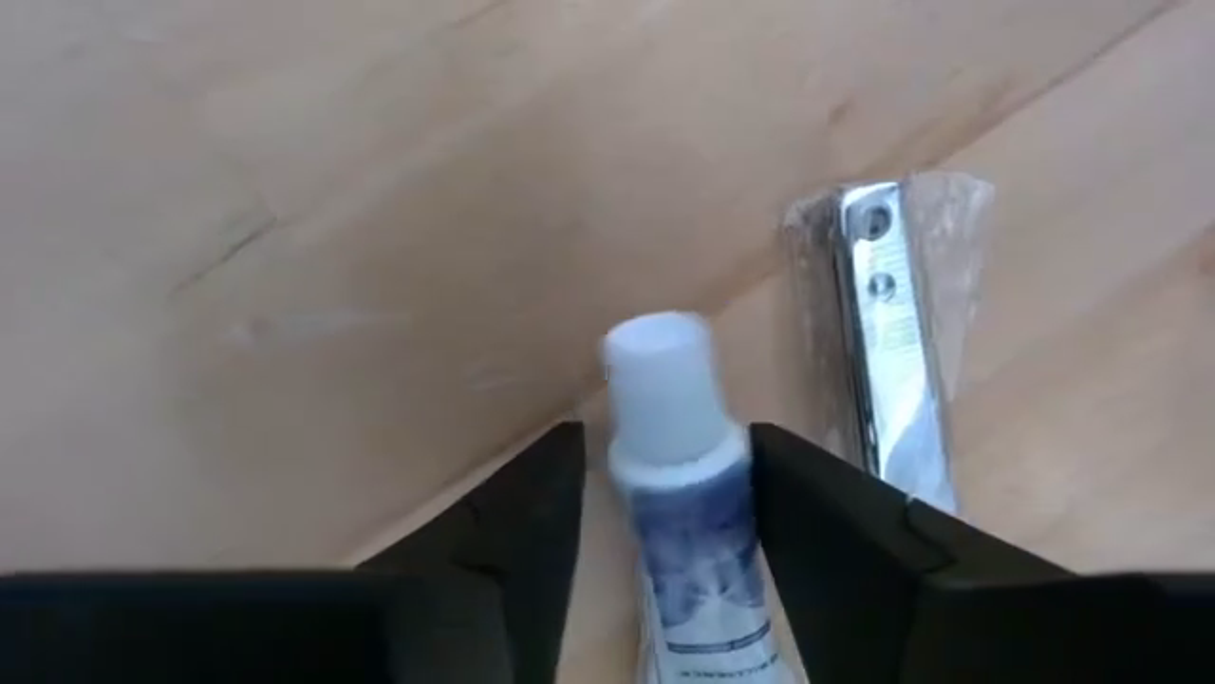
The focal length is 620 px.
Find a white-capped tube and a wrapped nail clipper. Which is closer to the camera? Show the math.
White-capped tube: at (674, 498), depth ≈ 9.1 cm
Wrapped nail clipper: at (897, 342), depth ≈ 11.3 cm
Depths: 9.1 < 11.3
Answer: white-capped tube
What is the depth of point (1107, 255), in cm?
12.7
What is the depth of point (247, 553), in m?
0.107
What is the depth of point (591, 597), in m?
0.126
